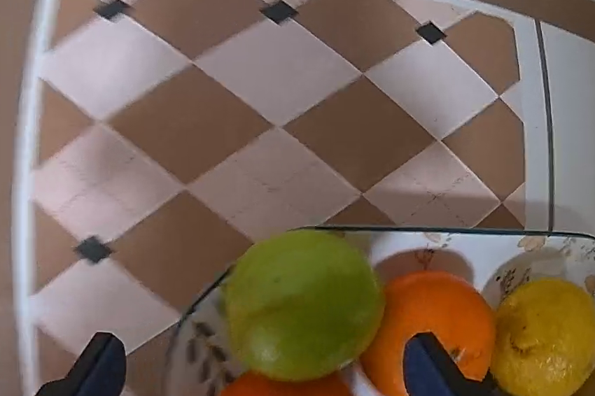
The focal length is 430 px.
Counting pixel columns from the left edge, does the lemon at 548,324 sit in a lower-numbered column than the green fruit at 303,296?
No.
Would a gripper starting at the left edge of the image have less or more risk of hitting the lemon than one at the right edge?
Less.
